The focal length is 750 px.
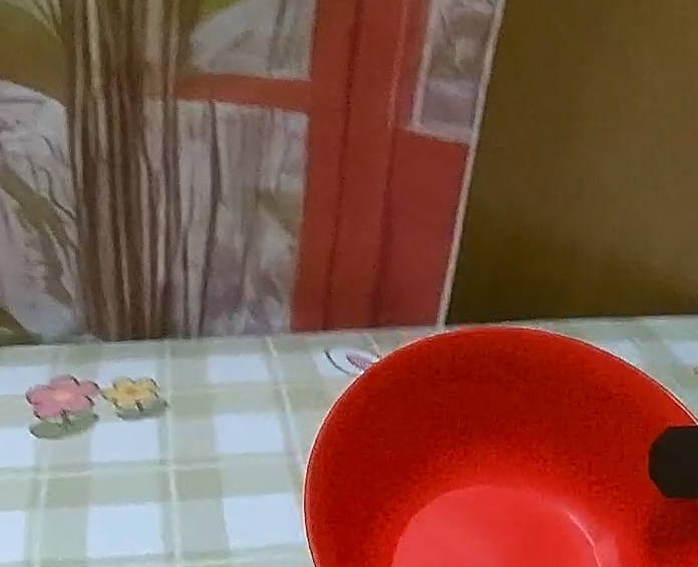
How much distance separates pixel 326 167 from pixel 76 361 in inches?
7.76

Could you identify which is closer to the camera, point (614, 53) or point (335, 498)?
point (335, 498)

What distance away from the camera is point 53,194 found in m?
0.453

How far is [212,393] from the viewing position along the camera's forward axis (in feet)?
1.386

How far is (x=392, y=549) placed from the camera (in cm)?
18.0

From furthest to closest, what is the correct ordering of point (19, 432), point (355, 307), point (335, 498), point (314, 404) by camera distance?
point (355, 307)
point (314, 404)
point (19, 432)
point (335, 498)

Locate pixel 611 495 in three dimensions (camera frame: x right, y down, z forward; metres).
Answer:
(0.071, 0.056, 0.186)

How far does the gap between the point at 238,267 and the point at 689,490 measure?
15.07 inches

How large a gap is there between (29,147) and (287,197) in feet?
0.555

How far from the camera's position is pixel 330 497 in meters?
0.165

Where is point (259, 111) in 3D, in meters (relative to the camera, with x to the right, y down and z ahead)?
(-0.055, -0.107, 0.448)

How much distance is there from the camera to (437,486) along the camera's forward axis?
19.1cm

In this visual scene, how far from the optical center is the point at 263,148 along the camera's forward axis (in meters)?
0.460

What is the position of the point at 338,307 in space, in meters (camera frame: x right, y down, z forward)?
(-0.007, 0.017, 0.528)

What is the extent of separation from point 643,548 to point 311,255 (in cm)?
35.7

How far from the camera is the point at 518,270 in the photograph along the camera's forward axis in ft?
1.902

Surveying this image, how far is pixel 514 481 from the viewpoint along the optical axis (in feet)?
0.638

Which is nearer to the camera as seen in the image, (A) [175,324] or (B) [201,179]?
(B) [201,179]

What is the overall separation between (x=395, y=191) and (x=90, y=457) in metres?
0.256

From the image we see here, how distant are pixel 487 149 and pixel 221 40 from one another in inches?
8.14

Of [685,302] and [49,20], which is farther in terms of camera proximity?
[685,302]

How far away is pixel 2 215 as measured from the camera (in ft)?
1.489

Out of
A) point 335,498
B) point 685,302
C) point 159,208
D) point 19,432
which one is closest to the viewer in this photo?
point 335,498
